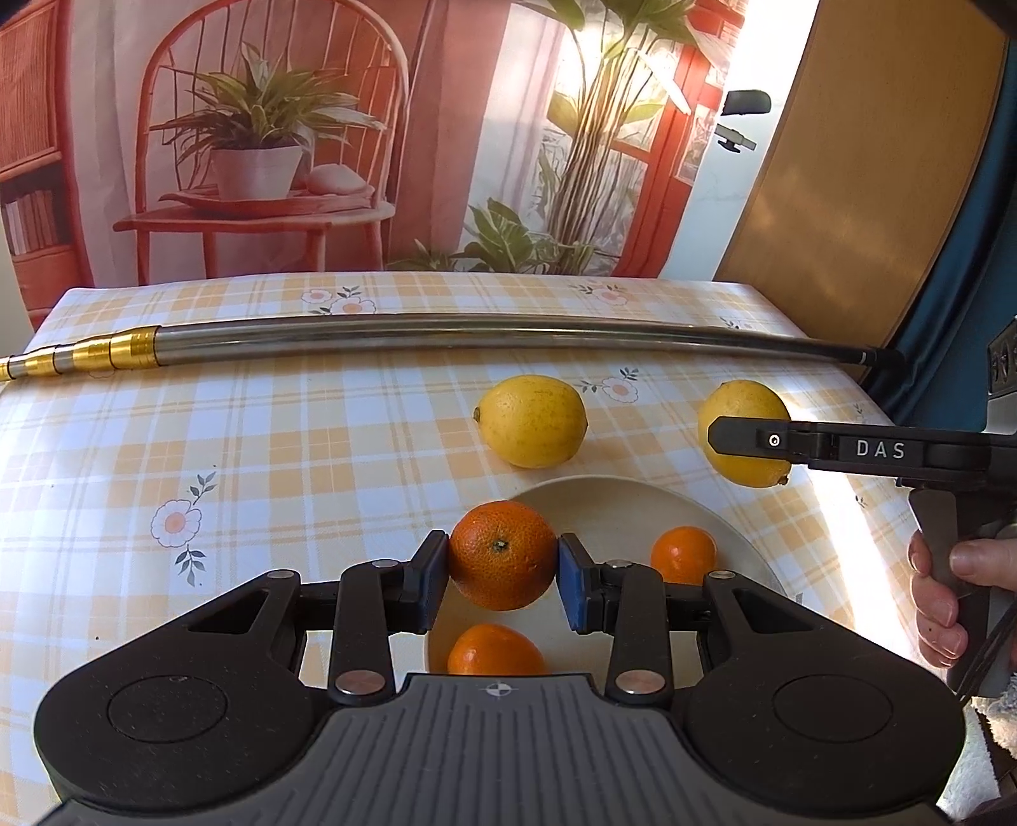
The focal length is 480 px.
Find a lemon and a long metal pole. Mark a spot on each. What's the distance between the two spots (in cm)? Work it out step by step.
Lemon: pixel (531, 420), depth ≈ 25.8 cm
Long metal pole: pixel (143, 348), depth ≈ 26.4 cm
Offset across the image ≈ 27.4 cm
Depth offset = 26.4 - 25.8 = 0.6 cm
Distance = √(offset across the image² + depth offset²) = √(27.4² + 0.6²) = 27.4 cm
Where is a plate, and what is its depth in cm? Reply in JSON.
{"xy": [616, 517], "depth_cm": 25.9}
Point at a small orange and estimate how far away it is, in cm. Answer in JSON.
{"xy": [489, 649], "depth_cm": 16.8}
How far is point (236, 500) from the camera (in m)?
0.229
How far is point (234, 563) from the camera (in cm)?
20.4
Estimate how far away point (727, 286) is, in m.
0.617
